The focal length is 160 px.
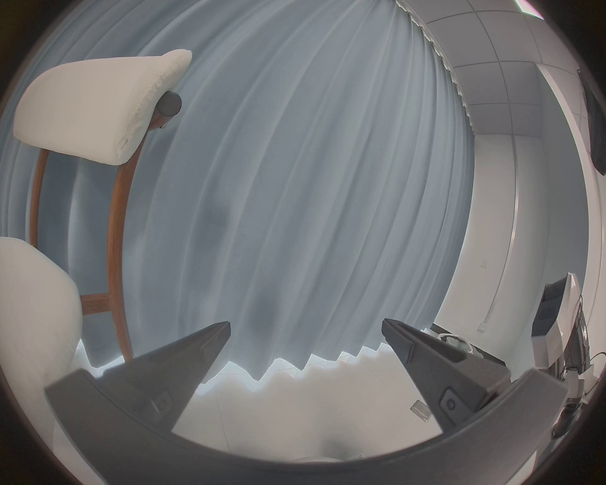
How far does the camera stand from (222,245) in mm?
327

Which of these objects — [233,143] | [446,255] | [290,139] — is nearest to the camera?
[233,143]

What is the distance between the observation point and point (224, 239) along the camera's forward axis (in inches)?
12.84

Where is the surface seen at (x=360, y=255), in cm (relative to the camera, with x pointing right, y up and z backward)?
(22.6, -4.9, -62.2)

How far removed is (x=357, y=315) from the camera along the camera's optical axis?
0.679m

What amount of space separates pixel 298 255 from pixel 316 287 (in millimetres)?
208

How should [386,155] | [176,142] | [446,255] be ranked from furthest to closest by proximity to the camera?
[446,255]
[386,155]
[176,142]

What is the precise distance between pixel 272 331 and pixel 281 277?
173 millimetres

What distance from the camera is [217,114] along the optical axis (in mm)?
293

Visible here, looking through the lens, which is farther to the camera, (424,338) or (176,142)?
(176,142)

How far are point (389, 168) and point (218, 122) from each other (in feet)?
1.939

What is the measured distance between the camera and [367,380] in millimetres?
646

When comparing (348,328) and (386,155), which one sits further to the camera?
(348,328)

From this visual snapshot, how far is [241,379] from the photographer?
1.598ft

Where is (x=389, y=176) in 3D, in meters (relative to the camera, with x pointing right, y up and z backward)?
(0.340, 0.261, -0.566)

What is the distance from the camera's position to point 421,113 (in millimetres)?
587

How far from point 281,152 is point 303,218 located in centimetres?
18.3

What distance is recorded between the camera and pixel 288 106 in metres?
0.347

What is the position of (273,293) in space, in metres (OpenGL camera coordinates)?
(-0.087, -0.146, -0.462)

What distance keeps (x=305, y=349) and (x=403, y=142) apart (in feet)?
3.152

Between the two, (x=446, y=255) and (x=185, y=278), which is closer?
(x=185, y=278)

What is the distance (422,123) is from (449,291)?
167.5cm

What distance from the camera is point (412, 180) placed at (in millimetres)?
639
